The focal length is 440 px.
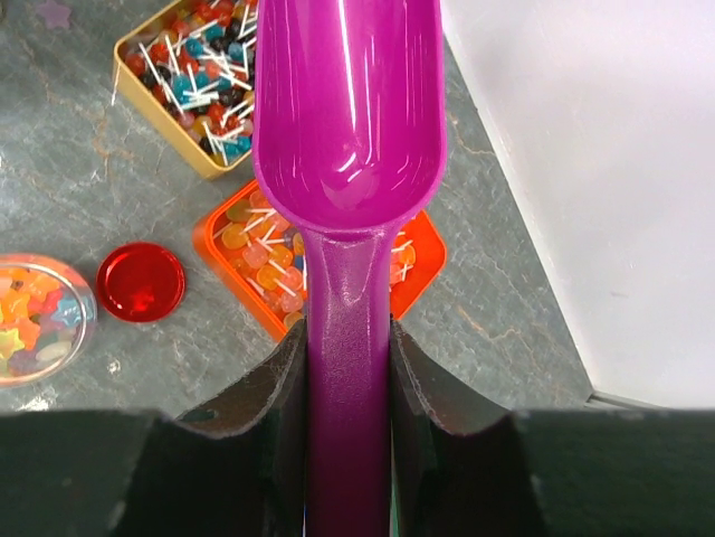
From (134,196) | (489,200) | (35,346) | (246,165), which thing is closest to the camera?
(35,346)

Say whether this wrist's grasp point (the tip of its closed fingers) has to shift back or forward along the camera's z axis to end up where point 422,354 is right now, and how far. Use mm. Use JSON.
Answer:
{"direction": "back", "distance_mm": 37}

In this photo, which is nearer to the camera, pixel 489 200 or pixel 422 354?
pixel 422 354

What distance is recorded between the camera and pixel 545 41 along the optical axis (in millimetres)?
462

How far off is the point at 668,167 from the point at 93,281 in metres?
0.552

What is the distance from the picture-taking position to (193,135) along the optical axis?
363 millimetres

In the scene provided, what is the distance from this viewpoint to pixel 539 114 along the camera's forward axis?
20.27 inches

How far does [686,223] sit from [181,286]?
0.516 metres

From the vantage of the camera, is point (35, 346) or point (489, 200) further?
point (489, 200)

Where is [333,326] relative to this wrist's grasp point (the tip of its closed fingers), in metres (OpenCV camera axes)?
(-0.003, -0.007, -0.042)

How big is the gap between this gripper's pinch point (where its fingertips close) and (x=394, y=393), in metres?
0.049

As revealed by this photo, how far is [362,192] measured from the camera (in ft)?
0.376

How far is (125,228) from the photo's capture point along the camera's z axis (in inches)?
13.82

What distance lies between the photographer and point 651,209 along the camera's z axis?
1.590 feet

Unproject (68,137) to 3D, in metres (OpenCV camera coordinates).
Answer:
(-0.219, -0.101, 0.330)

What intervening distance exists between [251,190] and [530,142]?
1.186 feet

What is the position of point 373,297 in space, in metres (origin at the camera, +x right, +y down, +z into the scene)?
(0.004, 0.007, 0.107)

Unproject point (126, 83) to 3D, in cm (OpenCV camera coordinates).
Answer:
(-17.1, -13.9, 32.4)

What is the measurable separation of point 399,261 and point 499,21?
11.48 inches

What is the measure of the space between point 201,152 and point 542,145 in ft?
1.342

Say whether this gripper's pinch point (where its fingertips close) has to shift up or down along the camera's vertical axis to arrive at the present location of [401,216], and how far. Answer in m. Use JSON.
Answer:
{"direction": "up", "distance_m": 0.034}

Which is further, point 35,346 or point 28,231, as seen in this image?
point 28,231

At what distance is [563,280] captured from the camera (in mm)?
632

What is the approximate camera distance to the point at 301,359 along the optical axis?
10.8cm

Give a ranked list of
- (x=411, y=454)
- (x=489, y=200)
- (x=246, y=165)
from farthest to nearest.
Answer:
(x=489, y=200), (x=246, y=165), (x=411, y=454)

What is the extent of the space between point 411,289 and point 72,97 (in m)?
0.337

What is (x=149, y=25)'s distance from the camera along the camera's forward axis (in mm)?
320
